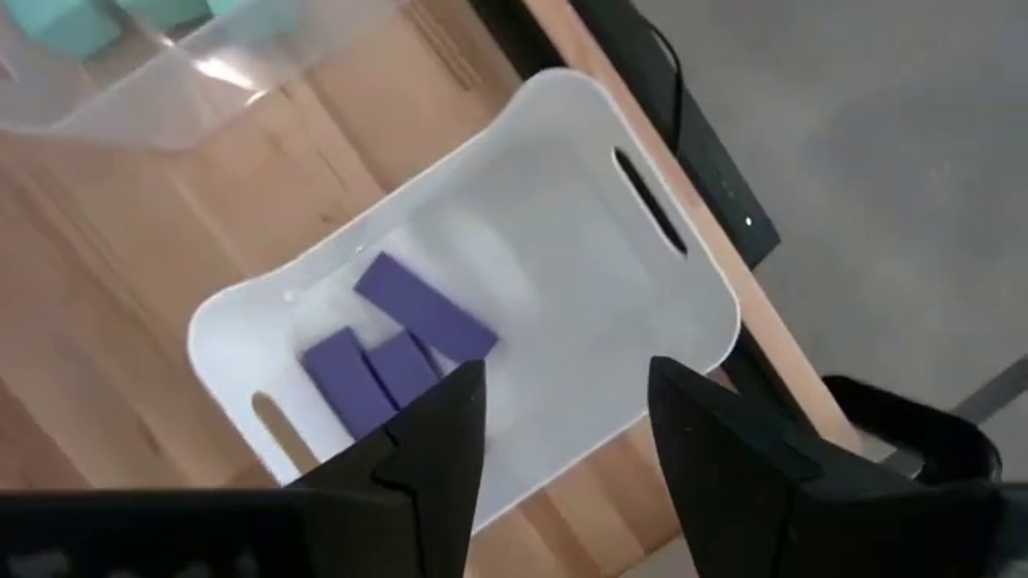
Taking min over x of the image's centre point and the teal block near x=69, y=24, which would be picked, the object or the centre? the object
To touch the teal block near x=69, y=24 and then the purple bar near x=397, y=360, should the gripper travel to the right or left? right
